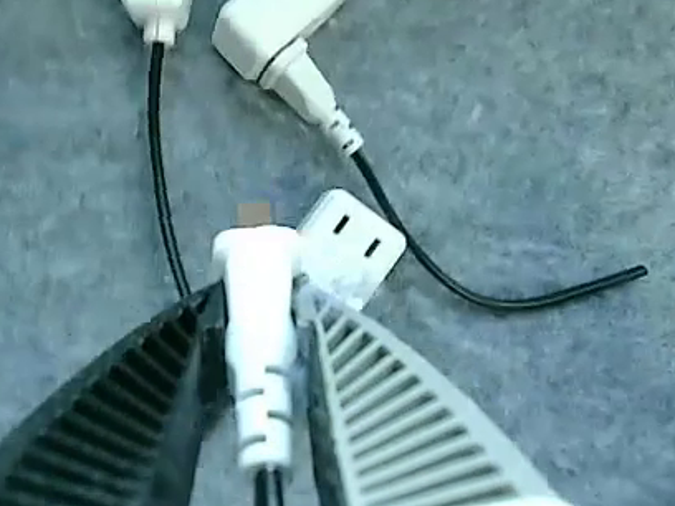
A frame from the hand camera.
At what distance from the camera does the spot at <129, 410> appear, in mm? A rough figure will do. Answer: It's roughly 99 mm from the lens.
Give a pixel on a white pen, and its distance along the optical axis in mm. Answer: I don't see the white pen anywhere in the frame.
